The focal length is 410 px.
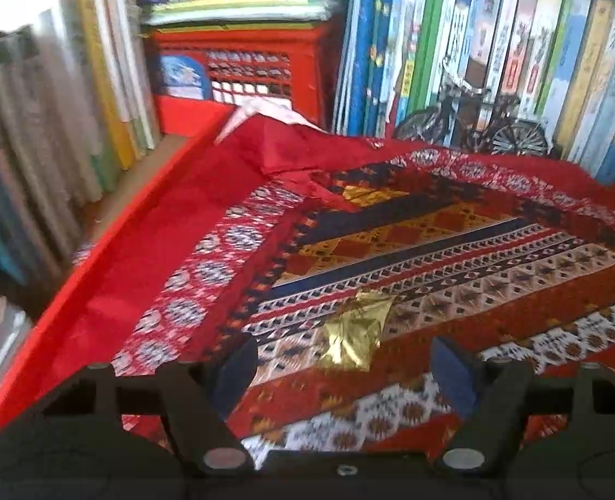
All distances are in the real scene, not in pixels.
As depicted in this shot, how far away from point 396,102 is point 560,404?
37.7 centimetres

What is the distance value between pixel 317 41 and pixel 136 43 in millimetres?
205

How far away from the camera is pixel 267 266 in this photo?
33.1cm

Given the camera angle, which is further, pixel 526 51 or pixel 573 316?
pixel 526 51

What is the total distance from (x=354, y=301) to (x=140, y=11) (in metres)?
0.406

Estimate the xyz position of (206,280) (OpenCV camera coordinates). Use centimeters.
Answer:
(-8.0, 2.4, 31.3)

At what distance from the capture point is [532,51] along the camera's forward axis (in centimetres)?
32.9

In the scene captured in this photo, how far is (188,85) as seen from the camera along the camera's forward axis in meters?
0.457

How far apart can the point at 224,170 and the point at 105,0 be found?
227mm

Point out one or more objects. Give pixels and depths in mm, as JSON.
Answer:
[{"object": "patterned red cloth", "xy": [541, 248], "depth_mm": 334}]

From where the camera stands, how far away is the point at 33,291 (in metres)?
0.301

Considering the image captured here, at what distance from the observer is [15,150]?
0.901 ft

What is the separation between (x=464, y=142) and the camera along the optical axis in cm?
41.1

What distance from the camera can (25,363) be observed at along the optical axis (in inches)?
9.46

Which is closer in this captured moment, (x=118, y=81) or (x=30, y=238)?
(x=30, y=238)

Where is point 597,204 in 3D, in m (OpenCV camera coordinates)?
(0.317, -0.050, 0.364)

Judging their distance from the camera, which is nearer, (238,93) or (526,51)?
(526,51)

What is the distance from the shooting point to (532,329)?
28.0cm
